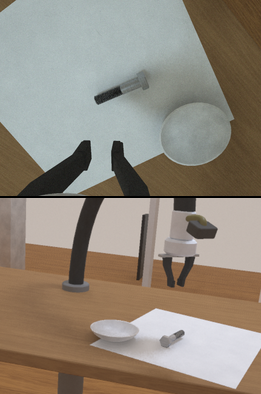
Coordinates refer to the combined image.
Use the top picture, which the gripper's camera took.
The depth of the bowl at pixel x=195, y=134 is 29.0 cm.
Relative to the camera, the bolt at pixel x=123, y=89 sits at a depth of 25.2 cm.
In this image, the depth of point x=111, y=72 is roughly 26.4 cm.
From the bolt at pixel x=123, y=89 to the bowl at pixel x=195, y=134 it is 15.1 cm.
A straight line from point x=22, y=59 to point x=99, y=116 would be 15.1 cm long.
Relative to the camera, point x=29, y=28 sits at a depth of 24.7 cm.
